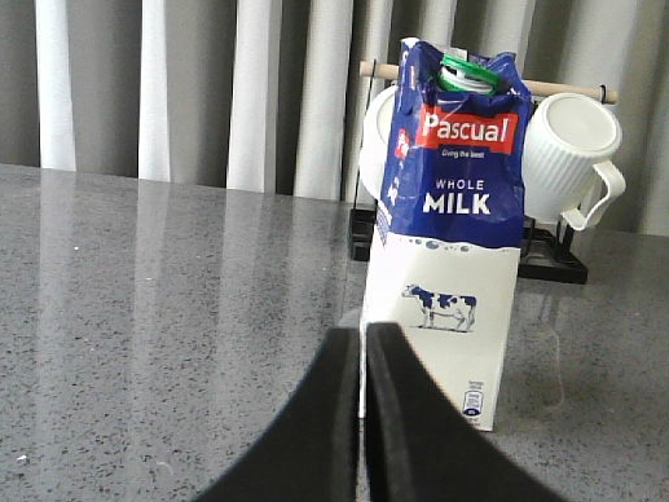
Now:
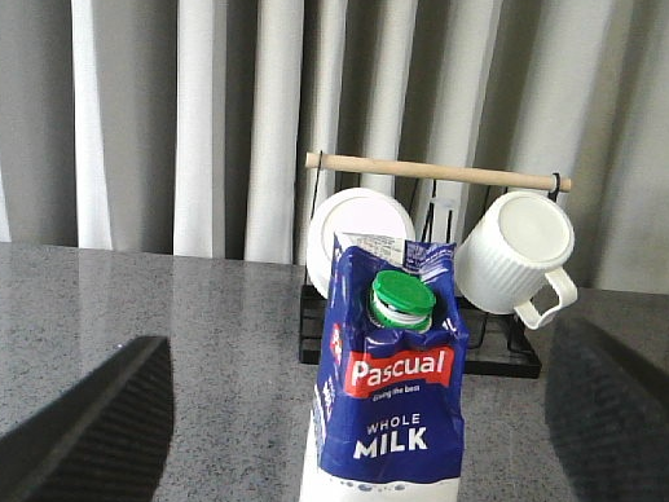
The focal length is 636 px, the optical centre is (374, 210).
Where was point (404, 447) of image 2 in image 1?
[469, 210]
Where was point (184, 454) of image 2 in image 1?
[247, 305]
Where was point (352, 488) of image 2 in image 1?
[420, 246]
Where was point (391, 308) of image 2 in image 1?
[459, 75]
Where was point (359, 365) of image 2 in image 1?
[429, 117]
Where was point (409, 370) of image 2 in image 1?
[475, 136]
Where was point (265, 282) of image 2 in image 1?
[315, 210]
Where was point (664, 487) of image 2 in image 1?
on the gripper
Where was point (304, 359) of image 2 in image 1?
[356, 255]
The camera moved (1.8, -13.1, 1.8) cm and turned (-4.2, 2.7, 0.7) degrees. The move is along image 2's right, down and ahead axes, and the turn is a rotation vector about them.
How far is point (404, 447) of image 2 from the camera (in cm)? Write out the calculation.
Same point in image 1: (469, 210)
Lens distortion: small
Without the rotation = (469, 210) rotated by (4.2, -2.7, -0.7) degrees = (438, 162)
Shift in y = 162 - 447 = -285 px
Pixels from centre = 162 - 210 = -48 px
Depth = (focal length * move down - pixels from centre * move ahead) / shift = (636 * (-13.1) - (-48) * 1.8) / (-285) = (-8331.6 - (-86.4)) / (-285) = -8245.2 / (-285) = 28.9 cm
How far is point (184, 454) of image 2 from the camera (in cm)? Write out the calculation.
Same point in image 1: (247, 305)
Lens distortion: small
Without the rotation = (247, 305) rotated by (4.2, -2.7, -0.7) degrees = (218, 260)
Shift in y = 260 - 454 = -194 px
Pixels from centre = 260 - 210 = 50 px
Depth = (focal length * move down - pixels from centre * move ahead) / shift = (636 * (-13.1) - 50 * 1.8) / (-194) = (-8331.6 - 90) / (-194) = -8421.6 / (-194) = 43.4 cm
